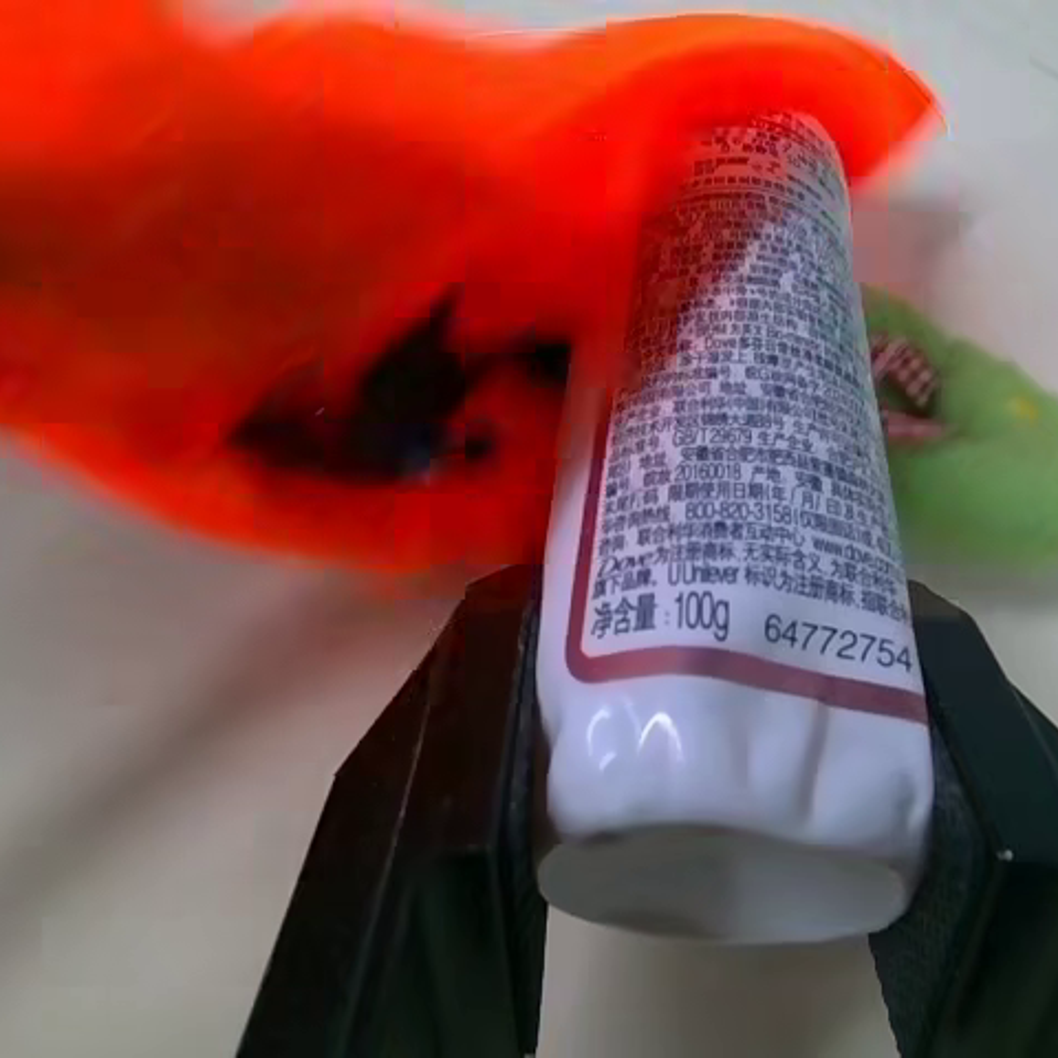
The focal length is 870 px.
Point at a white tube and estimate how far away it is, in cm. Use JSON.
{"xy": [730, 688], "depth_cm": 5.9}
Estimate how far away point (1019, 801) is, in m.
0.058
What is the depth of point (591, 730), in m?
0.060
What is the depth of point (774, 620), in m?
0.061
